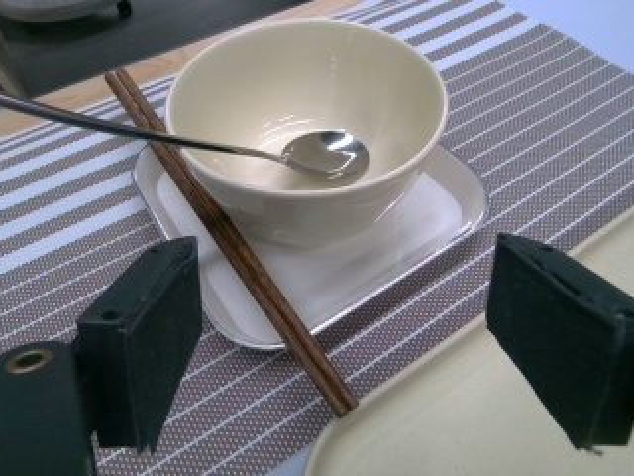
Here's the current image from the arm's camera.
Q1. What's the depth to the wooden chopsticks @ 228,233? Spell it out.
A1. One hundred ninety-eight millimetres

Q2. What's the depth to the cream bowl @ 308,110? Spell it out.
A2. Two hundred forty-three millimetres

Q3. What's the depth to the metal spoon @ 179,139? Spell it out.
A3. One hundred sixty-seven millimetres

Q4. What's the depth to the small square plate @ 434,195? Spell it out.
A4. Two hundred thirty-seven millimetres

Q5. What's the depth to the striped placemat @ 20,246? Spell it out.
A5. Two hundred twenty-three millimetres

